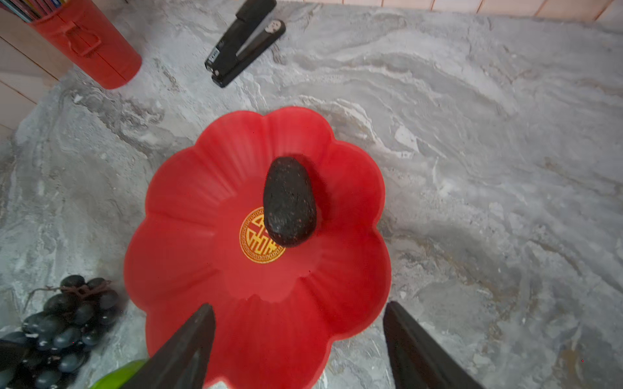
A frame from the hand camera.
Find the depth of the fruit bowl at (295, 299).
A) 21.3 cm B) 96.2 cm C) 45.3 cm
A)

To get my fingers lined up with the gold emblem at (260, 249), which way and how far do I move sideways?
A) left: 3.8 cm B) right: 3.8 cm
A)

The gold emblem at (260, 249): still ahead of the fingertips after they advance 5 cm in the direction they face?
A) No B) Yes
B)

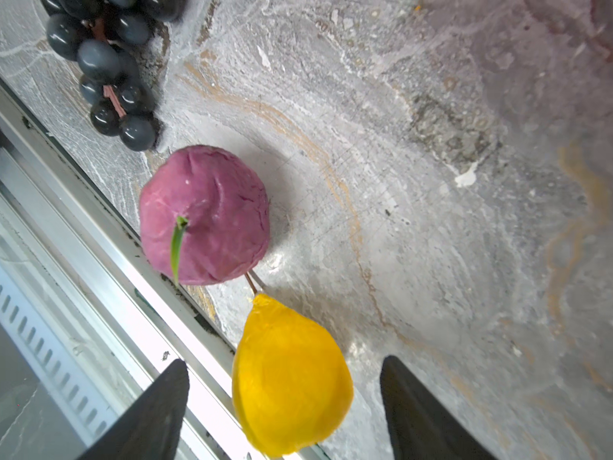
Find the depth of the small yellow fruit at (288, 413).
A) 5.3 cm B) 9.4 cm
B)

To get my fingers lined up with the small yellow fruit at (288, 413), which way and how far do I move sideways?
Right: 0.3 cm

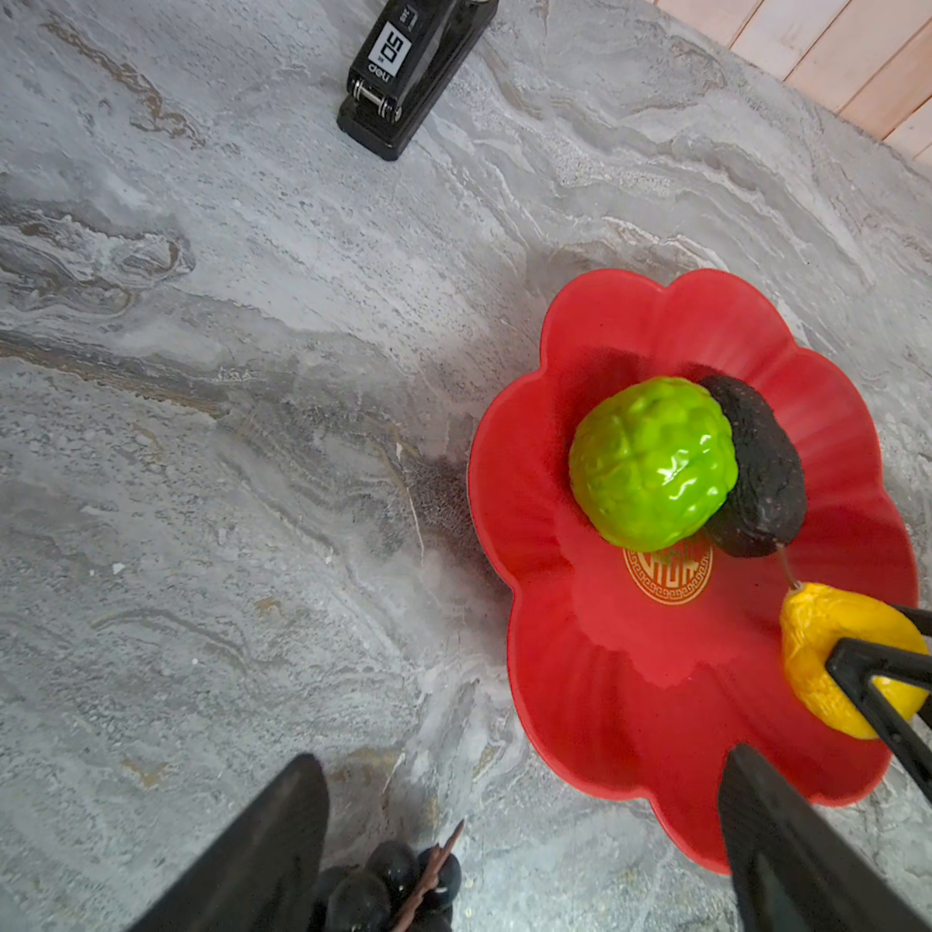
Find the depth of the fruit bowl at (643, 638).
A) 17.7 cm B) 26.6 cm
B)

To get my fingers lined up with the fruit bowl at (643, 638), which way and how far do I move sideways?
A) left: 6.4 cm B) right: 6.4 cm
B)

